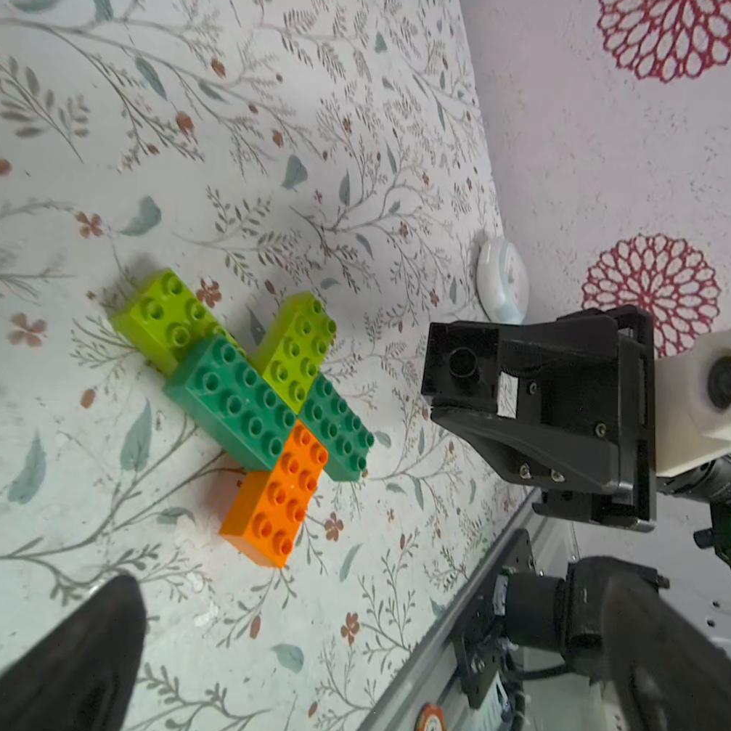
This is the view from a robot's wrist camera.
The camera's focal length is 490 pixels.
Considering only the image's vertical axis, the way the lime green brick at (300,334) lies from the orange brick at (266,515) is up.
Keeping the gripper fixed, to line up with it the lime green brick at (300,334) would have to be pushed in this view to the right.
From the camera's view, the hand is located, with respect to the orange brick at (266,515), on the right.
